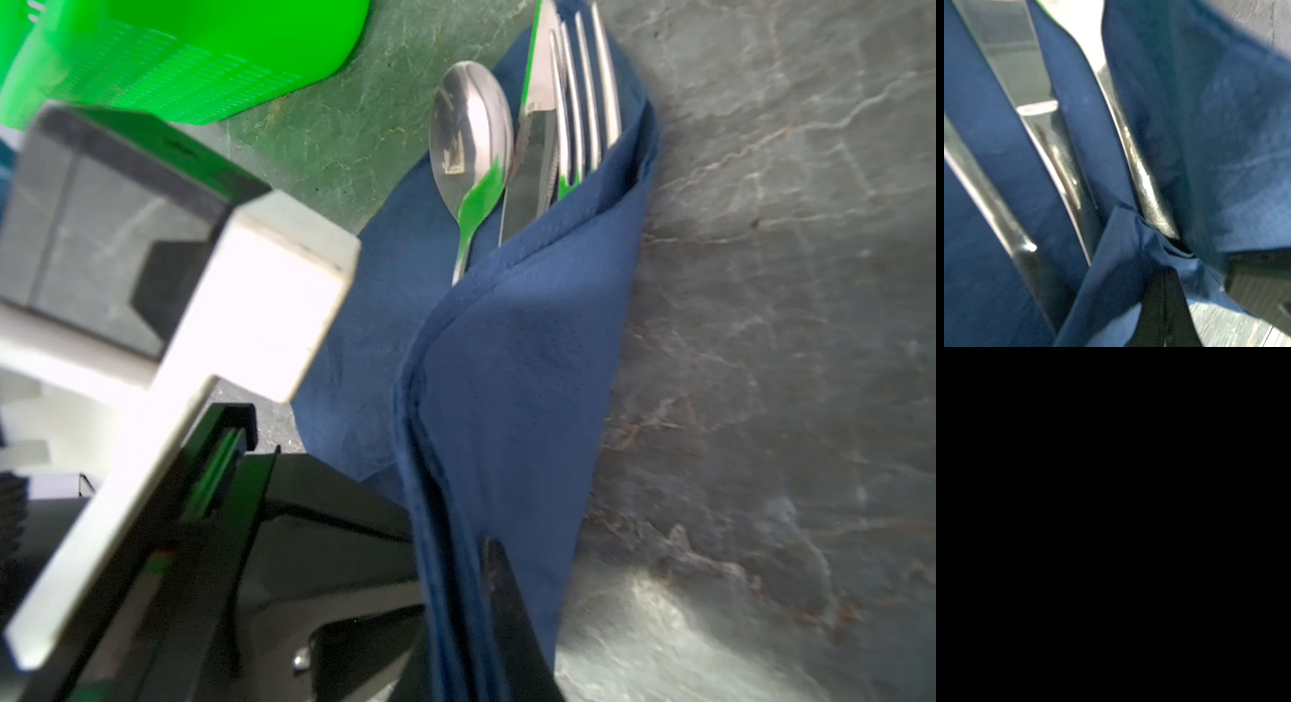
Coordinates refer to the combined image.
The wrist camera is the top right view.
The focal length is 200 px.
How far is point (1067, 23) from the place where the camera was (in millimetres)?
67

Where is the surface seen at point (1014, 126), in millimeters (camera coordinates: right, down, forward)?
(-28, -12, 64)

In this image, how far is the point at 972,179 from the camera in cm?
6.1

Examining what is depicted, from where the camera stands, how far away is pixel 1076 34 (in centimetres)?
6.9

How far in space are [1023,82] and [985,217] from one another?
0.04 meters

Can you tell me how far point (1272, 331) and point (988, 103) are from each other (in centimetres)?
28.9

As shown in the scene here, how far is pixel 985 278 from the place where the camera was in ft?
0.21

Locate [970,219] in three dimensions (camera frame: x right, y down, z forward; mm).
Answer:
(-38, 11, 62)

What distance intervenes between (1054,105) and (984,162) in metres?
0.02

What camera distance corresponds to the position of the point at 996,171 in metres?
0.06

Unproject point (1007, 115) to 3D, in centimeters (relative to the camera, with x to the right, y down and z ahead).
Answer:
(-2.9, -1.5, 6.3)

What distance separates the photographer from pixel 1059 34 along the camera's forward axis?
6.7cm

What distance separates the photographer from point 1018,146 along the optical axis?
0.214ft

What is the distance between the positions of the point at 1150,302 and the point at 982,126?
0.07 m

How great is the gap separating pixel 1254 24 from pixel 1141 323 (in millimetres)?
162

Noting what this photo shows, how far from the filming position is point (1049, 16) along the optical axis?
6.5cm

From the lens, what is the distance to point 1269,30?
115mm
